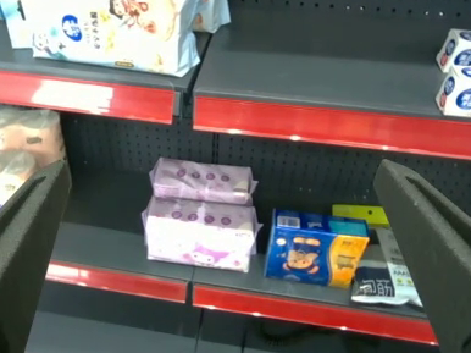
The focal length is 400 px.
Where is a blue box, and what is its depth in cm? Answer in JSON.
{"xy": [305, 244], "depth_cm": 69.1}
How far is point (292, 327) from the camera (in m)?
1.06
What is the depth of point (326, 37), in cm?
59.9
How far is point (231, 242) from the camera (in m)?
0.73
